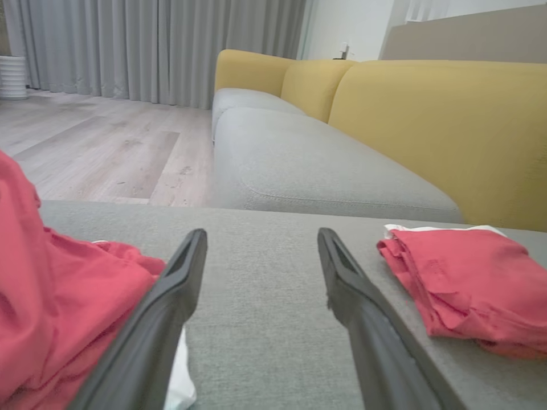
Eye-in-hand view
For the log: distance between point (534,378) and point (93,37)?
(1) 6.78 m
(2) 11.63 m
(3) 3.95 m
(4) 19.94 m
(3) 3.95 m
What distance is point (79,121) from the camera at?
(1) 0.48 m
(2) 2.04 m
(3) 0.99 m
(4) 0.23 m
(2) 2.04 m
What depth does the camera see the yellow backrest at (466,131) at?
(1) 0.37 m
(2) 1.45 m
(3) 0.19 m
(4) 0.73 m
(4) 0.73 m
How much more distant from the viewpoint is point (167,150) than point (18,371)?
(1) 1.00 m
(2) 1.65 m
(2) 1.65 m
Which is nearer to us in this shot, point (534,378) or point (93,37)?
(1) point (534,378)
(2) point (93,37)
(1) point (534,378)
Is point (299,175) nearer than 1 m to the camera or not?
(1) Yes
(2) No
(1) Yes
how far is point (299,175) from the yellow backrest at (466,131) in real life
(1) 1.91 m
(2) 0.48 m
(3) 3.82 m
(4) 0.96 m
(2) 0.48 m
